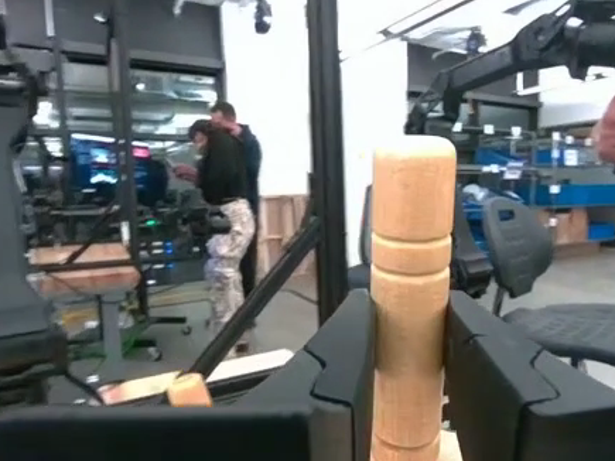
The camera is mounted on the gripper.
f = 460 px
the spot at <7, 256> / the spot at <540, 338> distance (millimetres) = 1169
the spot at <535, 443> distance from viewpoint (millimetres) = 56
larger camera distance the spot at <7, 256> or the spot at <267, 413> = spot at <7, 256>
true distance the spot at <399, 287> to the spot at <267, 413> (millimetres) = 61
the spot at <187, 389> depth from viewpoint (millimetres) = 243
